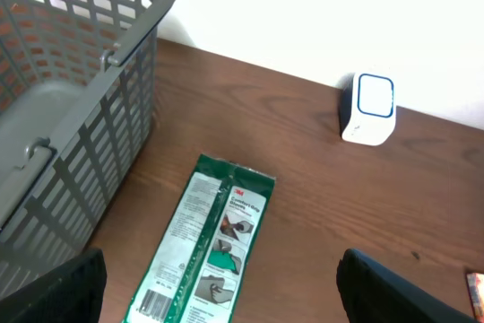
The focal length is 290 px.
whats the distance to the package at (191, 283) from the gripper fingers roughly 345 mm
